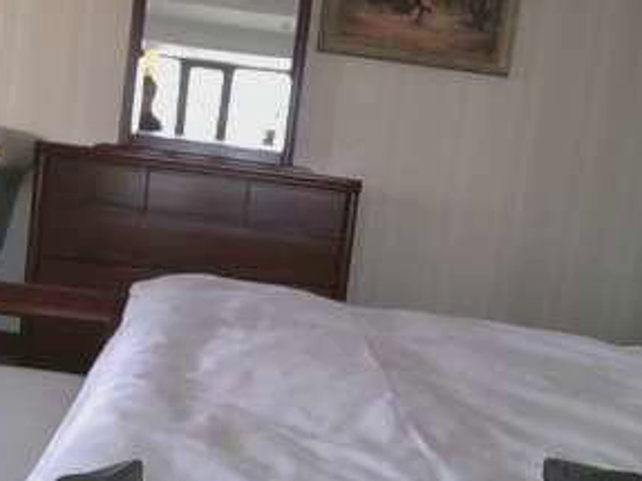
range delta the point at (600, 238) minus the point at (121, 354) ... 2.68 m
sensor-to-point at (276, 97) distance ... 3.59 m
the point at (110, 23) range from camera ... 3.55 m
camera depth of the point at (289, 72) ... 3.58 m
the point at (421, 180) ↔ the point at (276, 97) distance ... 0.70 m
